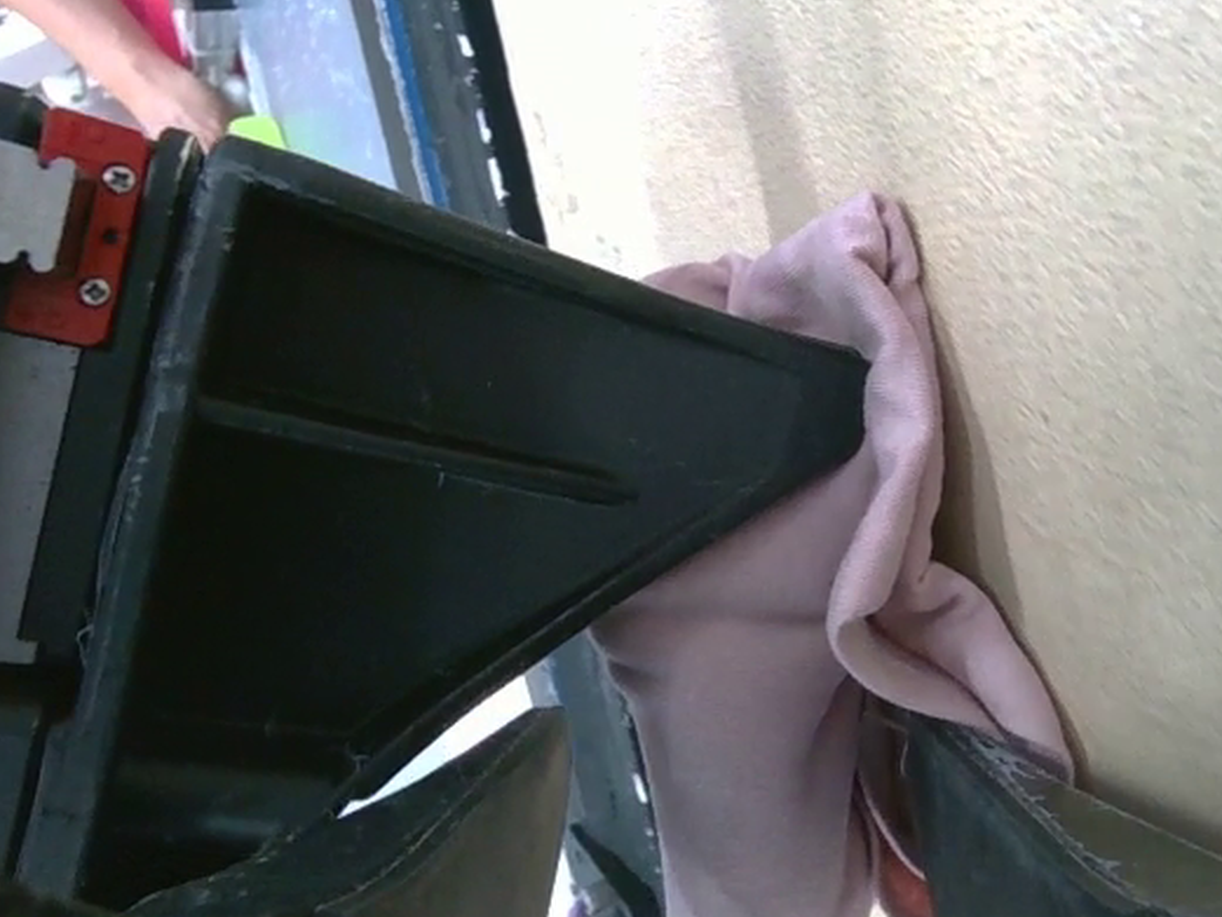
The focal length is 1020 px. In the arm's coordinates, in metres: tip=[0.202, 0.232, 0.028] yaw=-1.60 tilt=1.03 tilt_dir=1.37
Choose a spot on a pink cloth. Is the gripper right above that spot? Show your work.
Pink cloth: pixel (810, 613)
Where the gripper would land: (734, 723)
Offset right in the picture ≈ 0.006 m
Offset up in the picture ≈ 0.021 m
Picture right, in the arm's axes = (cos(yaw), sin(yaw)) = (cos(-1.60), sin(-1.60)) = (-0.029, -1.000)
Picture up, in the arm's axes = (-sin(yaw), cos(yaw)) = (1.000, -0.029)
Move = offset right * picture right + offset up * picture up = 0.006 * (-0.029, -1.000) + 0.021 * (1.000, -0.029) = (0.021, -0.007) m
New position = tip + move = (0.202, 0.232) + (0.021, -0.007) = (0.223, 0.225) m
Length of the move = sqrt(0.021^2 + (-0.007)^2) = 0.022 m
Lined up (within 0.02 m)? 0.022 >= 0.02, so no
